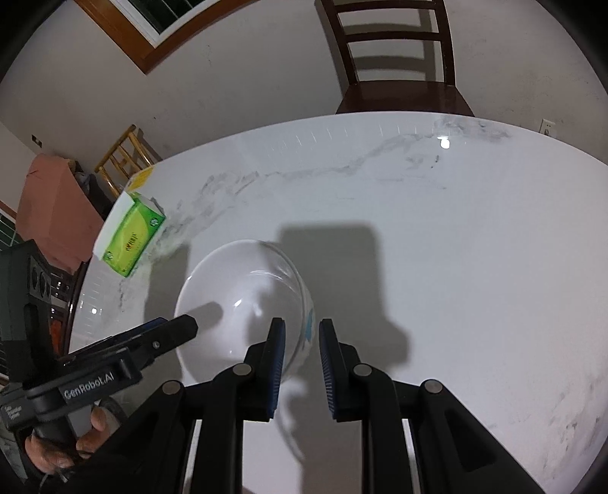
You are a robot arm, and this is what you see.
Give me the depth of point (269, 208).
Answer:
~25.8 cm
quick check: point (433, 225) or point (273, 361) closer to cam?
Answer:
Point (273, 361)
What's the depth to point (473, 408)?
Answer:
~11.1 cm
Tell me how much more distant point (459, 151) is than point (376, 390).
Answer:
~12.9 cm
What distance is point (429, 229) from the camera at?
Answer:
~17.9 cm
